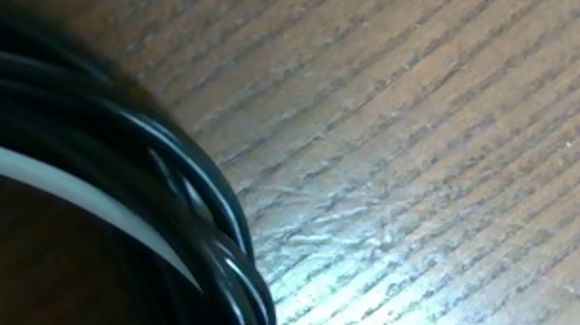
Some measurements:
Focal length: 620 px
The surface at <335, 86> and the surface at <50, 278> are 2.0 inches apart.
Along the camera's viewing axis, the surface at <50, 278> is 3.3 inches out.
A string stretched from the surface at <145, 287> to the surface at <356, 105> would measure 1.6 inches.
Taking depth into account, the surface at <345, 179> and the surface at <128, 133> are 1.4 inches apart.
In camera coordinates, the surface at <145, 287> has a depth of 3.3 inches.
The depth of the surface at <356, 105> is 3.8 inches.
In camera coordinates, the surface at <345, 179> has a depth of 3.8 inches.
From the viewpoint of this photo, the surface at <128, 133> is 3.1 inches away.
